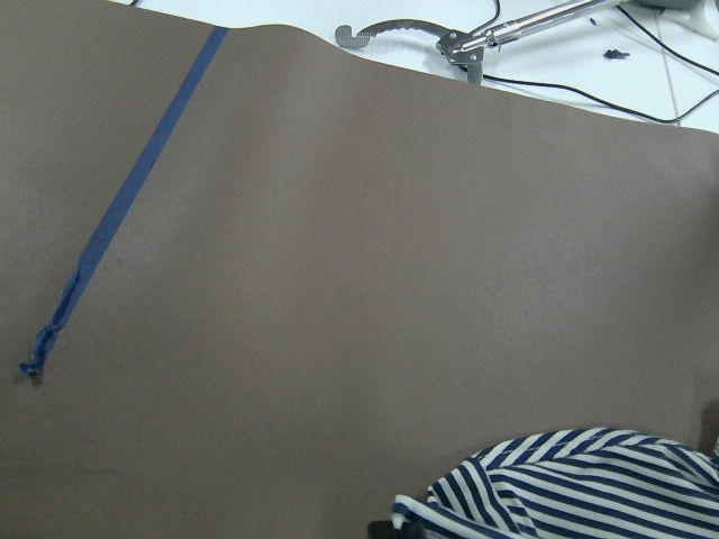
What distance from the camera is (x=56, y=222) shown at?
26.0cm

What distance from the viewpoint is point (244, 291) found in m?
0.253

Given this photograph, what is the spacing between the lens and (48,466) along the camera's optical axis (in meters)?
0.203

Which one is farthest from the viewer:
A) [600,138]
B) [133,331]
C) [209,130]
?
[600,138]

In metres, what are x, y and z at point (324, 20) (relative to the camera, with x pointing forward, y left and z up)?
(0.551, 0.038, 0.266)

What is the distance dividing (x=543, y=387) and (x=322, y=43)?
26.2cm

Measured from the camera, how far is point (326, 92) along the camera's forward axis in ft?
1.089

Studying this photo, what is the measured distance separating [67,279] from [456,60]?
0.406 meters

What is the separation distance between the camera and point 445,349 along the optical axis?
9.85 inches

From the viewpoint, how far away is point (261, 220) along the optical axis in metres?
0.275

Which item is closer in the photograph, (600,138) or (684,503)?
(684,503)

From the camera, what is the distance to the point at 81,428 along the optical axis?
21.1 cm

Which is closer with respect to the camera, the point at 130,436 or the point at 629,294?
the point at 130,436

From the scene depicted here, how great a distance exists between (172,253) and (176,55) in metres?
0.151

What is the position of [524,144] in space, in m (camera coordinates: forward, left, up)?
(0.330, -0.104, 0.081)

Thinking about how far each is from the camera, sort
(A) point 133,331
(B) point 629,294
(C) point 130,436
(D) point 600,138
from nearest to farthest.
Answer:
(C) point 130,436 → (A) point 133,331 → (B) point 629,294 → (D) point 600,138

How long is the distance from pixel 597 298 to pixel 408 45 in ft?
1.194

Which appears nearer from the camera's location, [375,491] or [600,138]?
[375,491]

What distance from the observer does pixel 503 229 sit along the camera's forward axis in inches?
11.52

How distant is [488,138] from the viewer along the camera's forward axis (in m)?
0.329

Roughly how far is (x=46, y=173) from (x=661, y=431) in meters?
0.332

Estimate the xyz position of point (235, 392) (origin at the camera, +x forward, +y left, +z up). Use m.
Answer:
(0.227, 0.054, -0.052)
